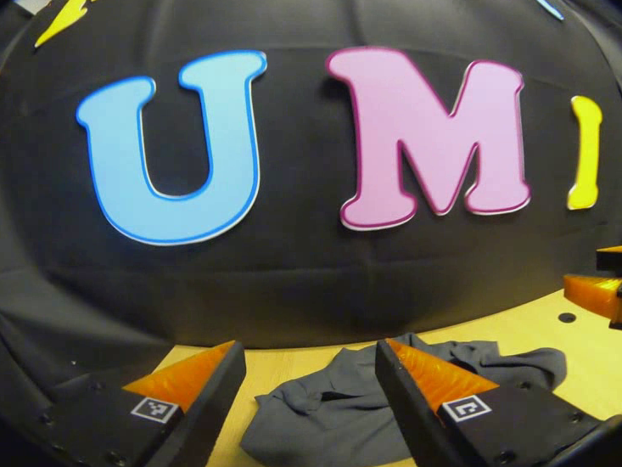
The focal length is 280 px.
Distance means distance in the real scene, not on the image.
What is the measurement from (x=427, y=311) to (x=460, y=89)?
0.468 meters

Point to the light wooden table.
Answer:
(585, 354)

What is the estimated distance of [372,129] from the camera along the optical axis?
347 mm

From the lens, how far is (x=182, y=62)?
1.003 ft

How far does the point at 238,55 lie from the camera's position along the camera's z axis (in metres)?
0.307

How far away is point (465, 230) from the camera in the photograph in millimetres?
413

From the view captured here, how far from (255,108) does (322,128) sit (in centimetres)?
10.0

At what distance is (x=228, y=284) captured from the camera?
45.0cm

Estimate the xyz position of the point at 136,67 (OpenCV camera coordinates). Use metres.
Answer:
(-0.293, -0.311, 0.300)

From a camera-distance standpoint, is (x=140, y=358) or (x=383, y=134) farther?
(x=140, y=358)

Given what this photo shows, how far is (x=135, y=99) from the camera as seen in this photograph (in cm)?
31.5

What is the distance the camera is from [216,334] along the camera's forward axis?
522 mm

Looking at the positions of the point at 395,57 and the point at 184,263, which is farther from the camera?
the point at 184,263

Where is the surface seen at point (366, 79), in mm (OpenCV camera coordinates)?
(79, -246, 321)

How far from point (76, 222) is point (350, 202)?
521 mm

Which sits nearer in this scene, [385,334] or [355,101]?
[355,101]

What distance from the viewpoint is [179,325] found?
0.509m

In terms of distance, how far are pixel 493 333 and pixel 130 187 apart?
0.806 metres
